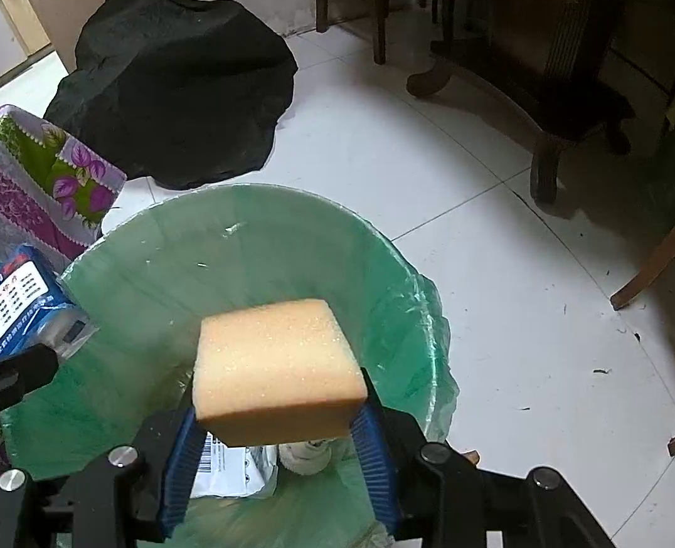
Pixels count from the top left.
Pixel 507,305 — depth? About 0.704 m
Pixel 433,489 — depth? About 0.069 m
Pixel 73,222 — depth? About 0.475 m
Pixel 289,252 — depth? About 0.256 m
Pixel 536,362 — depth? About 0.640 m
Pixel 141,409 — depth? About 0.254 m
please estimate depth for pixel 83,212 About 0.491 m
